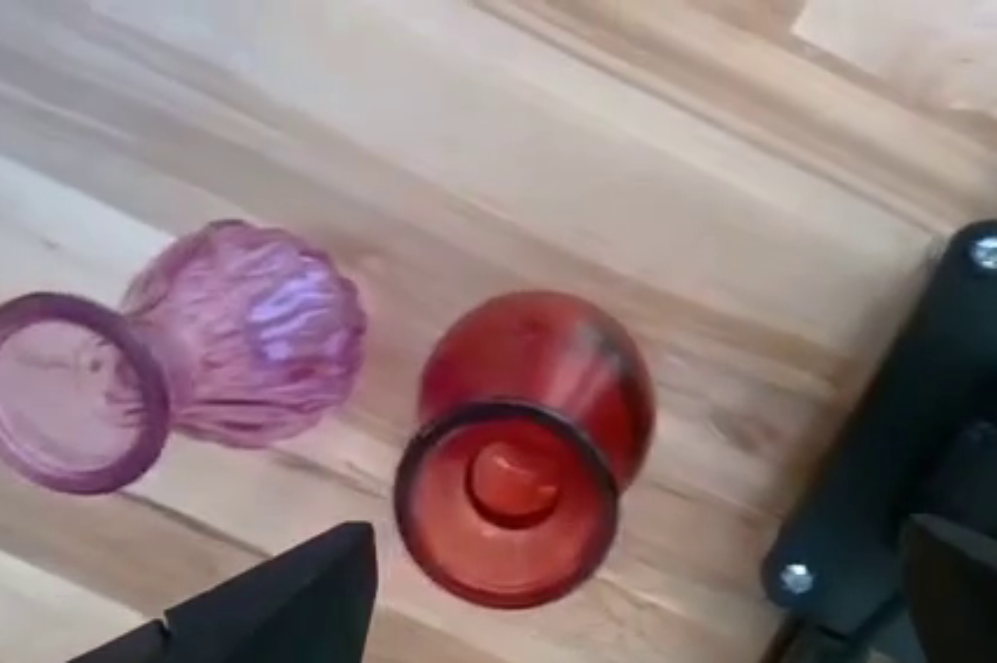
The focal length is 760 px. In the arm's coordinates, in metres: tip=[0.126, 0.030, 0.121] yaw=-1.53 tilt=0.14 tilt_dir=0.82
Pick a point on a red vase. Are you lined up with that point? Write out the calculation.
Red vase: pixel (519, 465)
Going straight down, the gripper lands at: (645, 367)
Error right in the picture ≈ -0.024 m
Error up in the picture ≈ 0.000 m
Picture right, in the arm's axes = (cos(yaw), sin(yaw)) = (cos(-1.53), sin(-1.53)) = (0.041, -0.999)
Picture up, in the arm's axes = (-sin(yaw), cos(yaw)) = (0.999, 0.041)
Move = error right × picture right + error up × picture up = -0.024 × (0.041, -0.999) + 0.000 × (0.999, 0.041) = (-0.001, 0.024) m
New position = tip + move = (0.126, 0.030) + (-0.001, 0.024) = (0.125, 0.054) m
Length of the move = √((-0.001)² + 0.024²) = 0.024 m
Lined up (within 0.02 m)? 0.024 ≥ 0.02, so no
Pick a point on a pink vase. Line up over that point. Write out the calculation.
Pink vase: pixel (222, 360)
Going straight down, the gripper lands at: (645, 367)
Error right in the picture ≈ -0.095 m
Error up in the picture ≈ 0.015 m
Picture right, in the arm's axes = (cos(yaw), sin(yaw)) = (cos(-1.53), sin(-1.53)) = (0.041, -0.999)
Picture up, in the arm's axes = (-sin(yaw), cos(yaw)) = (0.999, 0.041)
Move = error right × picture right + error up × picture up = -0.095 × (0.041, -0.999) + 0.015 × (0.999, 0.041) = (0.011, 0.096) m
New position = tip + move = (0.126, 0.030) + (0.011, 0.096) = (0.137, 0.126) m
Length of the move = √(0.011² + 0.096²) = 0.097 m
Lined up before moving (within 0.02 m)? 0.097 ≥ 0.02, so no
